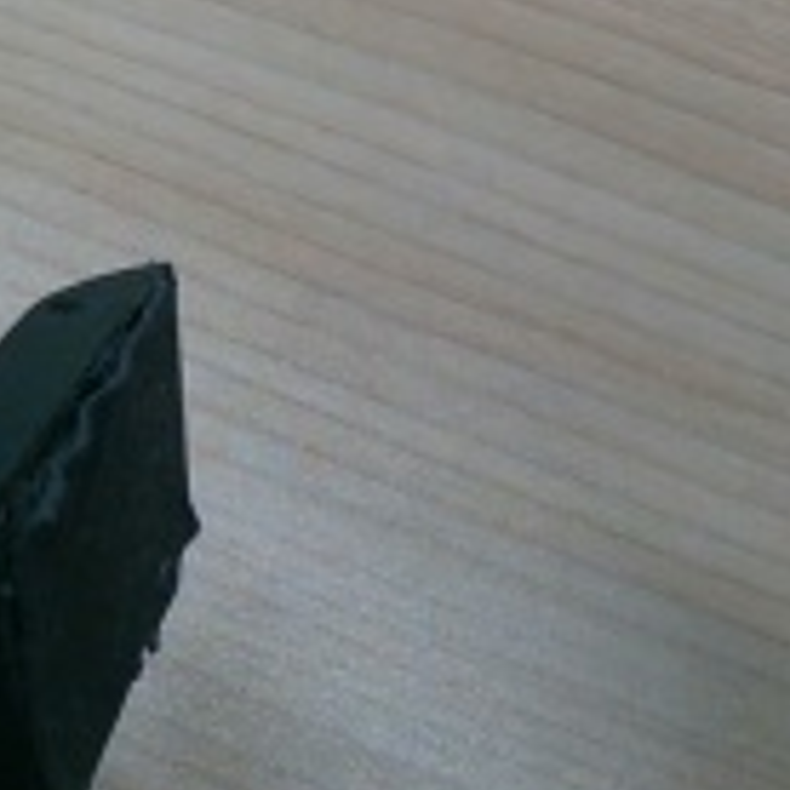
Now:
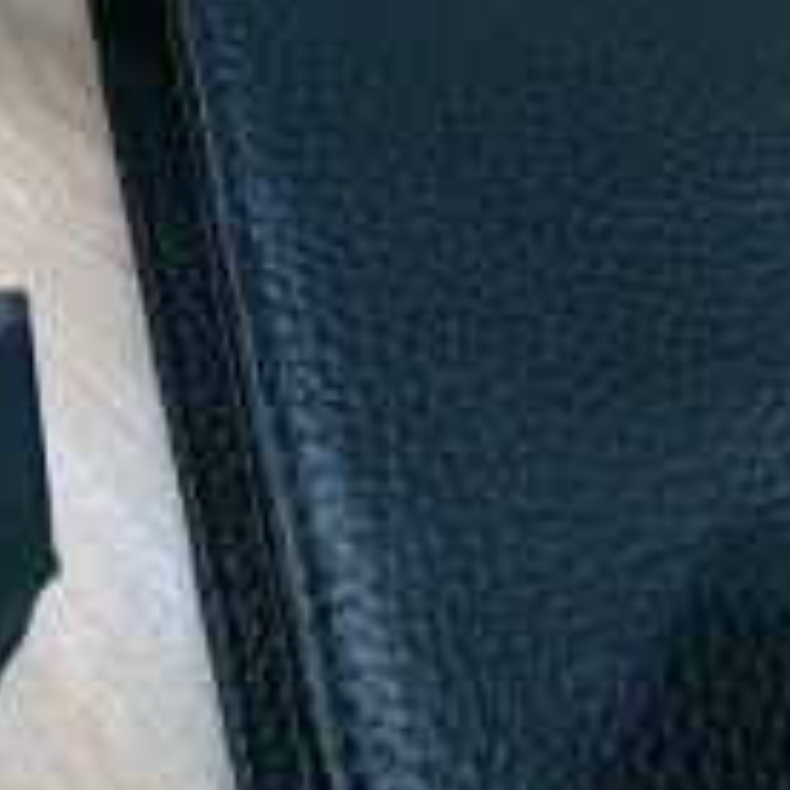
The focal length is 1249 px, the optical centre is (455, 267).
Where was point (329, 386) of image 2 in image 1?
out of view
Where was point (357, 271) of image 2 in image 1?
out of view
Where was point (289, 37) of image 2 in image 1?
out of view
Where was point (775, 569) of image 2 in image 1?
out of view
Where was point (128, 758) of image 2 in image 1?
out of view
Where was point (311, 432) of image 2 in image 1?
out of view
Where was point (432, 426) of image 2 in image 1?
out of view
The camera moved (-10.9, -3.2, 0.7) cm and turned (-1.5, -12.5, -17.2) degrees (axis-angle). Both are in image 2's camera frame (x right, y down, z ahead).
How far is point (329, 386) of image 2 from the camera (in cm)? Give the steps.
Match in image 1: out of view, so can't triangulate
Depth ≈ 9.0 cm
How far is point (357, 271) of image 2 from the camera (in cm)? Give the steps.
Match in image 1: out of view, so can't triangulate
Depth ≈ 9.7 cm
